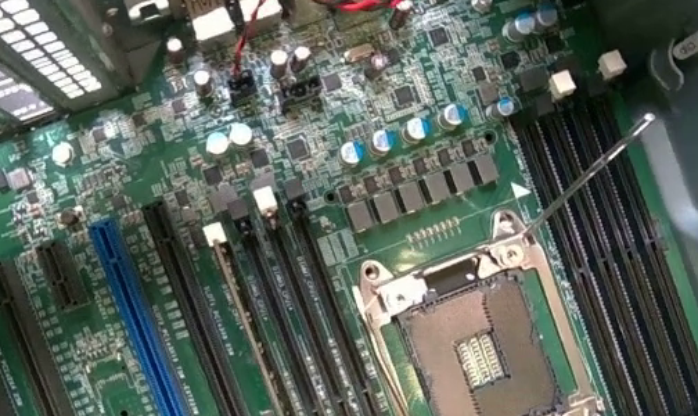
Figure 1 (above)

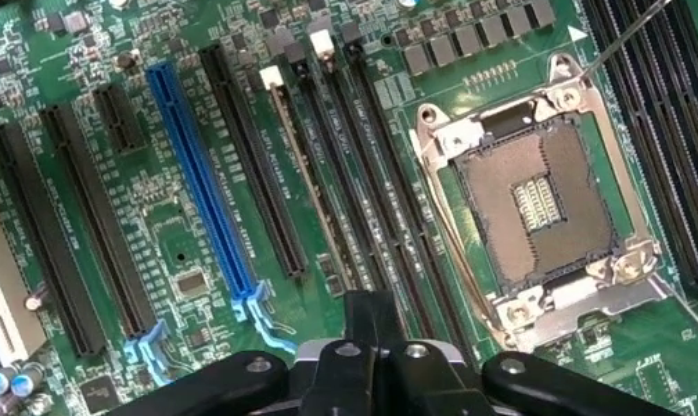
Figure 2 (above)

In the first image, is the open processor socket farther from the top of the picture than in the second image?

yes

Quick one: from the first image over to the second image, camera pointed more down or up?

down

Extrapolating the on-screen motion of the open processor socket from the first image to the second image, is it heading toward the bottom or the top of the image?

the top

